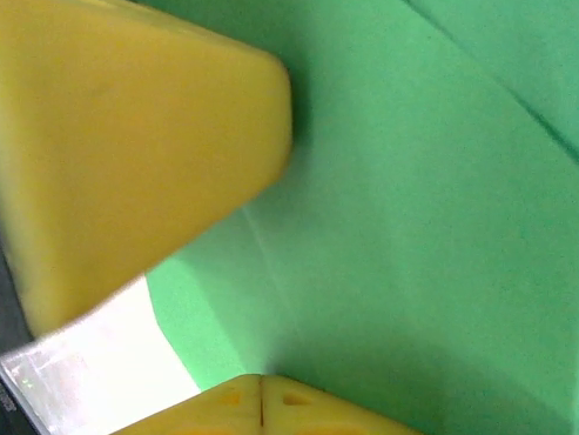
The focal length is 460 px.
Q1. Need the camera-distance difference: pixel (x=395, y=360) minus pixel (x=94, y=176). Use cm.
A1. 2.5

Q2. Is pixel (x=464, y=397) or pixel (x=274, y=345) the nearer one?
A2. pixel (x=464, y=397)

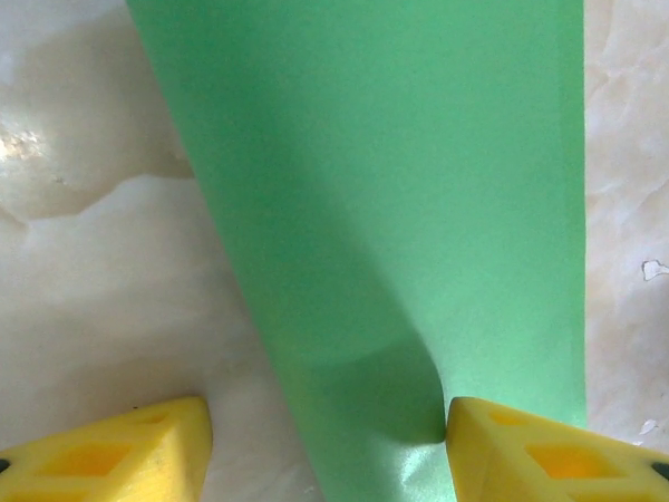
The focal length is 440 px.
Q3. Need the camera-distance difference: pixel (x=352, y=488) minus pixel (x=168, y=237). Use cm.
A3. 3.2

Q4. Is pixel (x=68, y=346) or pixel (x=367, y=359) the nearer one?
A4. pixel (x=68, y=346)

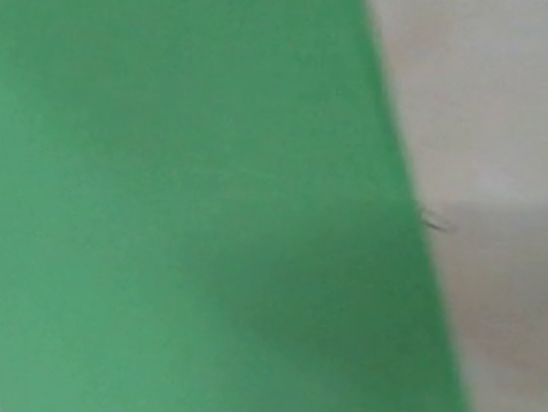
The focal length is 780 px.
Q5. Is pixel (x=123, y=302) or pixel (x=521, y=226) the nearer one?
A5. pixel (x=521, y=226)

